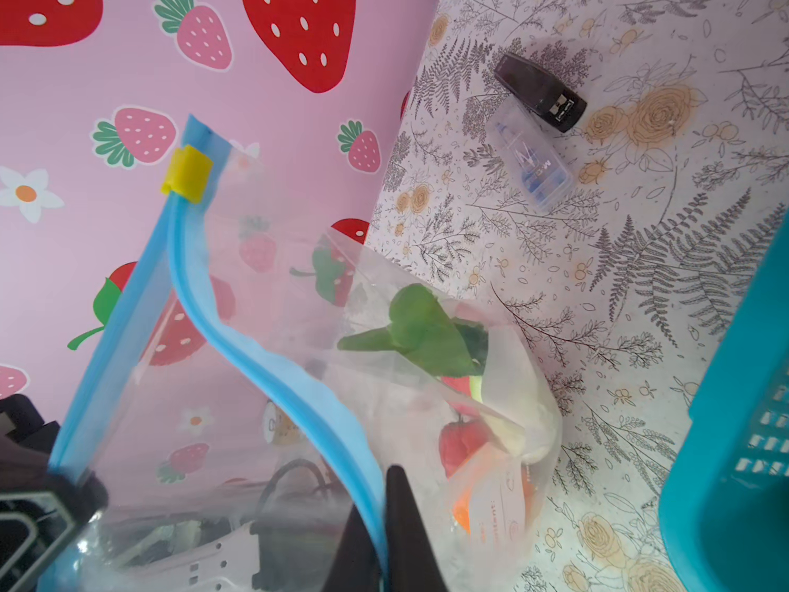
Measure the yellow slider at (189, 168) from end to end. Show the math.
Actual size ~ 1.3 cm
Edges: (180, 196), (196, 149)
Size in pixels = sqrt((196 - 180)**2 + (196 - 149)**2) = 50 px
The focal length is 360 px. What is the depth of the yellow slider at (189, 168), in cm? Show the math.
Distance = focal length * actual size / size in pixels = 360 * 1.3 / 50 = 9.4 cm
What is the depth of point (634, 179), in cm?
27.9
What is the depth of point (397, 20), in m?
0.579
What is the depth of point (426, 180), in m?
0.497
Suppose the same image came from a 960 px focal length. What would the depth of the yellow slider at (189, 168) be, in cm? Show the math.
Distance = focal length * actual size / size in pixels = 960 * 1.3 / 50 = 25.0 cm
